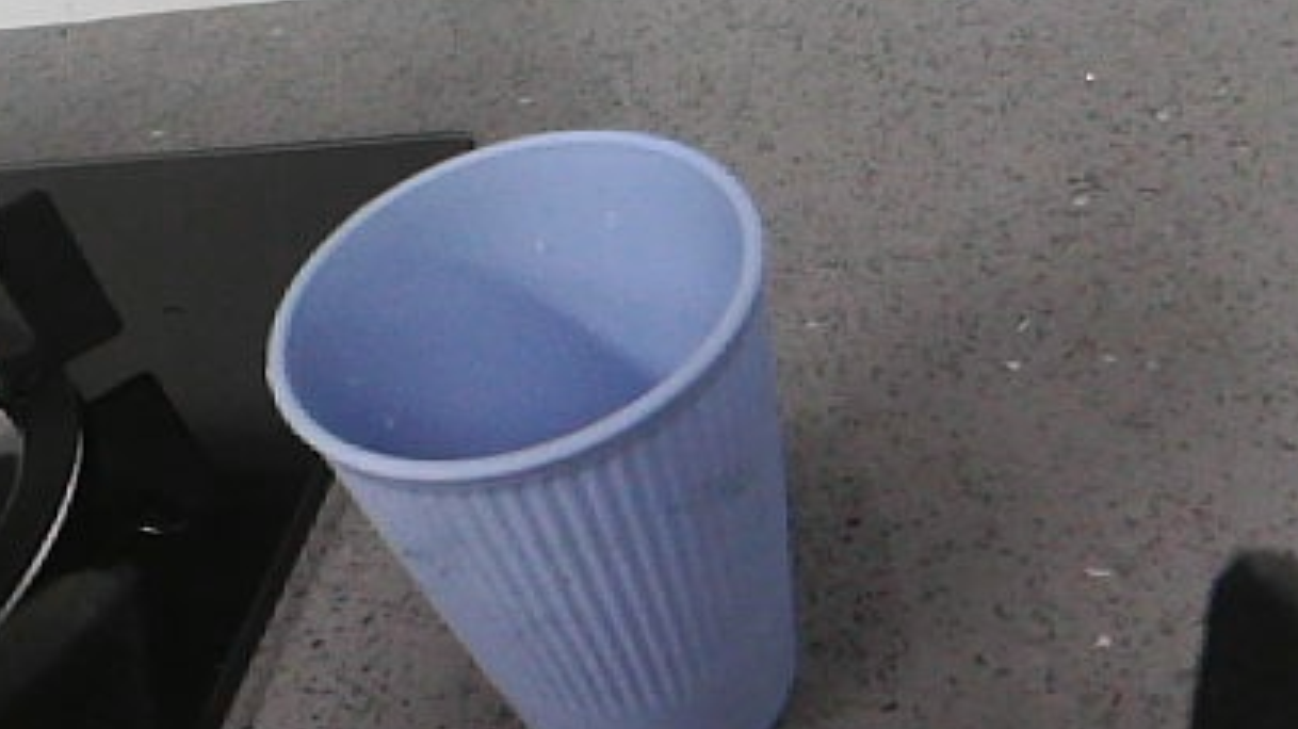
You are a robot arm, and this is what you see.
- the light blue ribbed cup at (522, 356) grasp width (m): 0.071
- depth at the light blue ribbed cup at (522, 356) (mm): 299
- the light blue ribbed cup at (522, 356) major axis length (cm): 11.5
